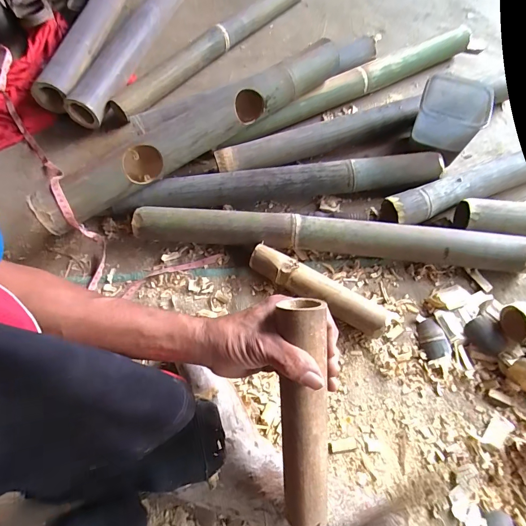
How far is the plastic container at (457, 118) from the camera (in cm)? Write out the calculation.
Opposite edges: (464, 77), (444, 151)
Real span ≈ 13.6 cm
Apparent span = √((464 − 444)² + (151 − 77)²) = 77 px
Focal length ≈ 340 px
Depth = focal length × real span / apparent span = 340 × 13.6 / 77 = 60.1 cm
